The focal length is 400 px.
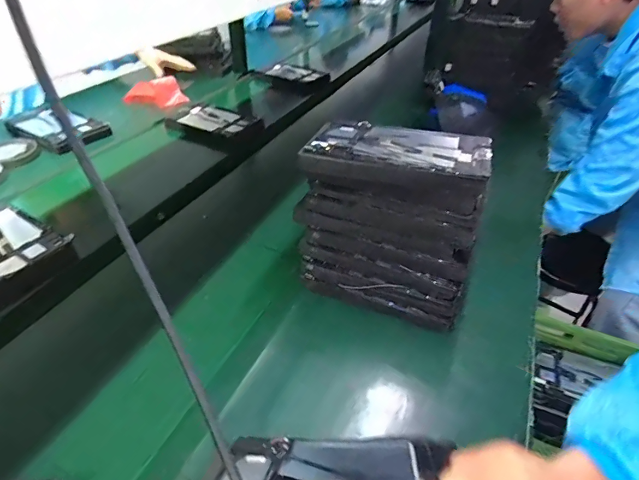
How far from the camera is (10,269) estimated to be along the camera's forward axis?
635mm

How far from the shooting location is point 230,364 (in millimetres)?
666

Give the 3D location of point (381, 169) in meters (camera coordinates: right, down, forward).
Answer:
(0.080, -0.090, 0.517)

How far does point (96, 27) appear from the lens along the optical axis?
1.899m

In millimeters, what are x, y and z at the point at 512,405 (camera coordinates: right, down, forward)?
(254, 217, 528)

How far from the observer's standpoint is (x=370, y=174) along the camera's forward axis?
0.527m

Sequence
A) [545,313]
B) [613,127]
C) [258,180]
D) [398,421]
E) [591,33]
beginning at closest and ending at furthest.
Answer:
[398,421]
[258,180]
[613,127]
[591,33]
[545,313]

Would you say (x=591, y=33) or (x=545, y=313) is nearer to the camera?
(x=591, y=33)

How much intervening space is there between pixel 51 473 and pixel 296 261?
0.402m

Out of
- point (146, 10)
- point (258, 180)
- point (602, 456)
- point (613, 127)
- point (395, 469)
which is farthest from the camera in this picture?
point (146, 10)

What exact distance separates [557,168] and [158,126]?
1.459 meters

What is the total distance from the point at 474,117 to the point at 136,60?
1.110 metres

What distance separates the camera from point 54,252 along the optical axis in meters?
0.685

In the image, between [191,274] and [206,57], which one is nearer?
[191,274]

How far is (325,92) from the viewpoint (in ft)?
4.574

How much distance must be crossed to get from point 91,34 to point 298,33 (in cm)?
100.2

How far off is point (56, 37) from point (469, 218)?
205.3cm

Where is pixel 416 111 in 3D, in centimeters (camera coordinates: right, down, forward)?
(28.3, -37.4, 116.9)

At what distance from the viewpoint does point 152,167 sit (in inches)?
47.52

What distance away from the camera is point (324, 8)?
250.3cm

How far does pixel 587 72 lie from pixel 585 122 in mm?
260

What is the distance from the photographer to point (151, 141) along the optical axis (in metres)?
1.162

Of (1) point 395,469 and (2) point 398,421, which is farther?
(2) point 398,421
